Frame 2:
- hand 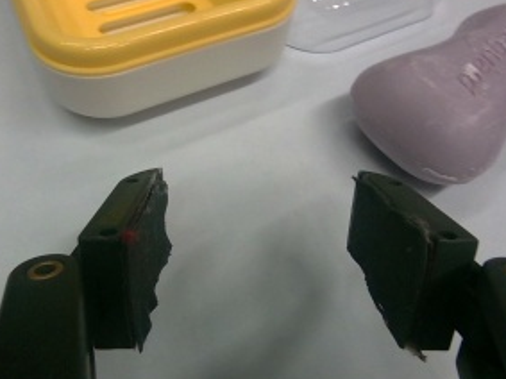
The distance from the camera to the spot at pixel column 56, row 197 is one hundred twenty-three millimetres.
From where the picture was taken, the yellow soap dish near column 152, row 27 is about one hundred sixteen millimetres away.
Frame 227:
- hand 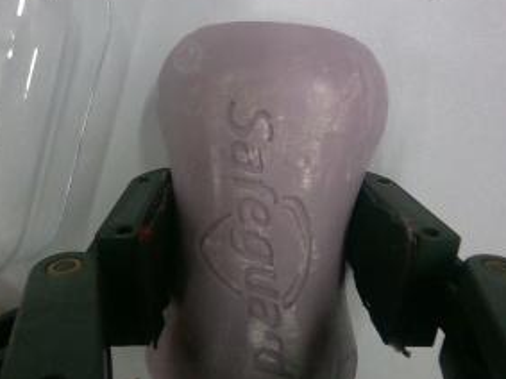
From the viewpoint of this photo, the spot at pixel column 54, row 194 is one hundred eight millimetres away.
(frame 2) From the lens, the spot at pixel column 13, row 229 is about one hundred fifteen millimetres away.
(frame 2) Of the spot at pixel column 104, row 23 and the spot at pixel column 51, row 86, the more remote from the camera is the spot at pixel column 104, row 23.
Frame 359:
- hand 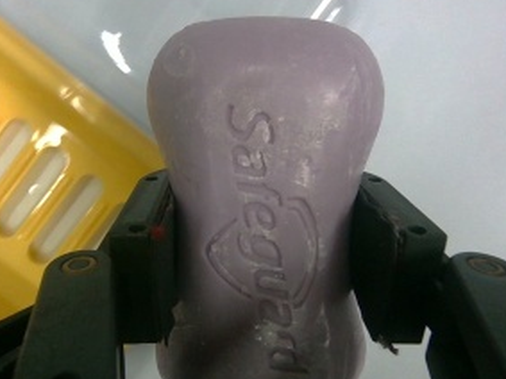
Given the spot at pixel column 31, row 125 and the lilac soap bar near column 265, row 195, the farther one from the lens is the spot at pixel column 31, row 125.
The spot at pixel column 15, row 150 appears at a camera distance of one hundred forty-five millimetres.
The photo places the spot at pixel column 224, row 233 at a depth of seventy millimetres.
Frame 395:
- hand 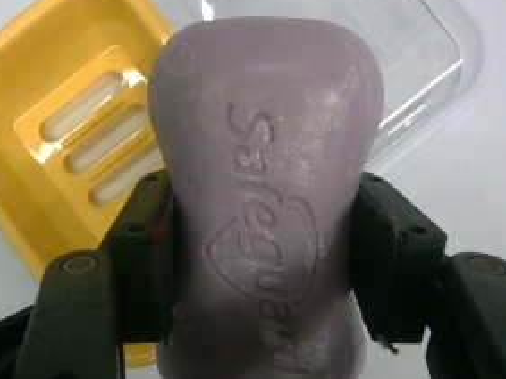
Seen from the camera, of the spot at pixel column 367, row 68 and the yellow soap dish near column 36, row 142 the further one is the yellow soap dish near column 36, row 142.
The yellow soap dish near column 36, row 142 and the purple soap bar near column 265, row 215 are one hundred twenty-eight millimetres apart.
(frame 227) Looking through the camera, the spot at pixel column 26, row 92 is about one hundred three millimetres away.
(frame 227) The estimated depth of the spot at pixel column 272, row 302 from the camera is seventy-two millimetres.
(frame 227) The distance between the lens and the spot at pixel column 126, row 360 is one hundred three millimetres.
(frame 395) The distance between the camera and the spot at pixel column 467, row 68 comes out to one hundred seventy-four millimetres.
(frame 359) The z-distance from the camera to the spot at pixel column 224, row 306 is seventy-one millimetres.
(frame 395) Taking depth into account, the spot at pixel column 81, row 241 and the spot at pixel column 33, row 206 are twenty-four millimetres apart.
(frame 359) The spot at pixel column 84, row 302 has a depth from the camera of fifty-eight millimetres.
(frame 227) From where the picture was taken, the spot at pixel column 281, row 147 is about sixty-eight millimetres away.
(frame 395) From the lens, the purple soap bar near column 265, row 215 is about seventy millimetres away.
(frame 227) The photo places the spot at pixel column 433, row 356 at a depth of one hundred seventeen millimetres.
